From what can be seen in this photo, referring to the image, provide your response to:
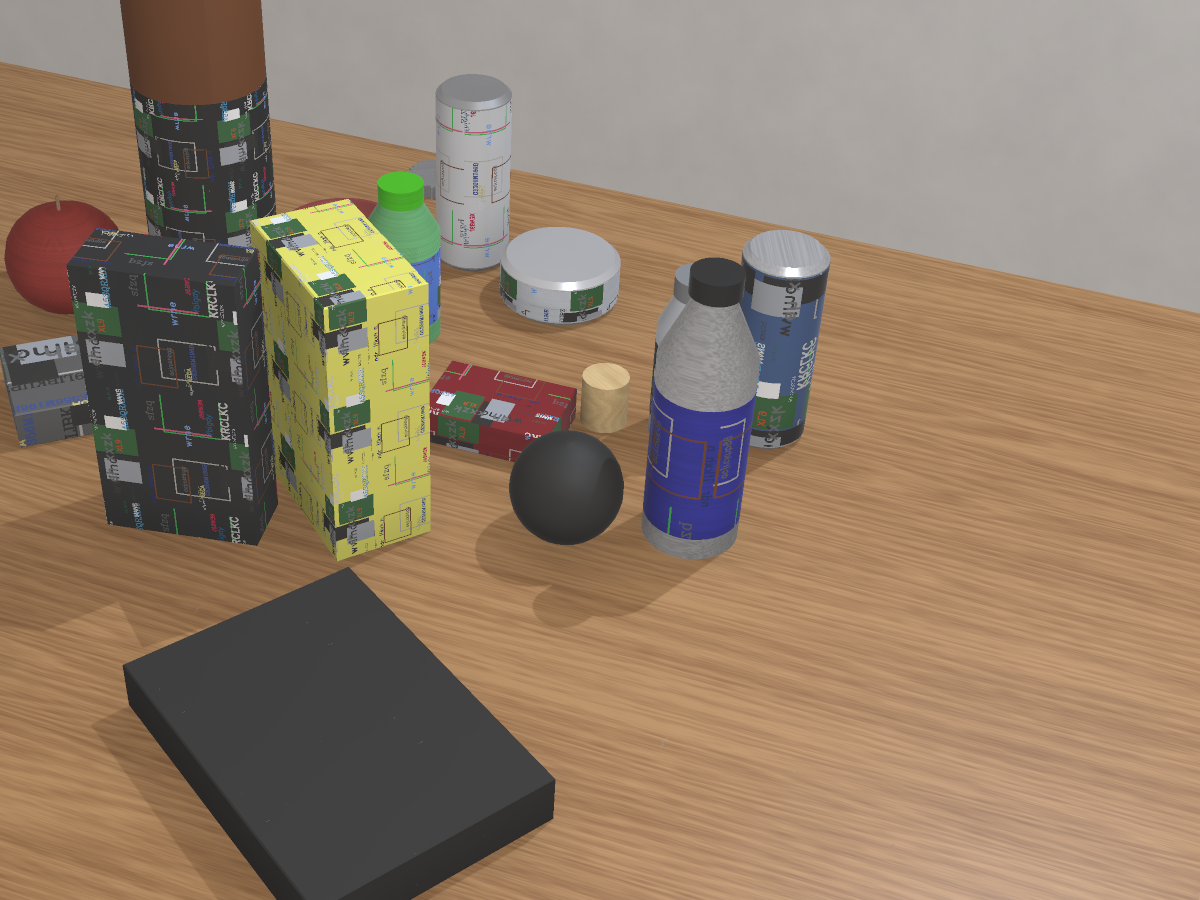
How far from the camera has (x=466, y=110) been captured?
3.742 ft

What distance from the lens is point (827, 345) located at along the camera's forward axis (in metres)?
1.17

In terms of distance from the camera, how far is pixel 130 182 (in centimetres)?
130.0

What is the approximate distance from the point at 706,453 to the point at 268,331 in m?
0.26

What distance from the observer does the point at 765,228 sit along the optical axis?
1.30 metres

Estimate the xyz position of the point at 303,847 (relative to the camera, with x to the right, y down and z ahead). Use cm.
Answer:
(-13.4, 18.0, 75.6)

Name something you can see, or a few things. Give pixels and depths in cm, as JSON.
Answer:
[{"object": "bottle", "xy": [701, 418], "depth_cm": 91.5}]

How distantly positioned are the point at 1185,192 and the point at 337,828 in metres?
0.91

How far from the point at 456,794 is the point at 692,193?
32.19 inches

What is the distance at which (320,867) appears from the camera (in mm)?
747

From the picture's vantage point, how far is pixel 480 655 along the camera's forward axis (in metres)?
0.90

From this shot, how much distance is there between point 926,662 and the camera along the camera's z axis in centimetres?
91.8

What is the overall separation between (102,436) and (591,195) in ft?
1.68

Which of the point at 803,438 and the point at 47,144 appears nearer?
the point at 803,438

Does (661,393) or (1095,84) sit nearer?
(661,393)

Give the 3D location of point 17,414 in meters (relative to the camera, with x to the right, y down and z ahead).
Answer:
(-0.352, -0.021, 1.012)

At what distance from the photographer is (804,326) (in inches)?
39.76
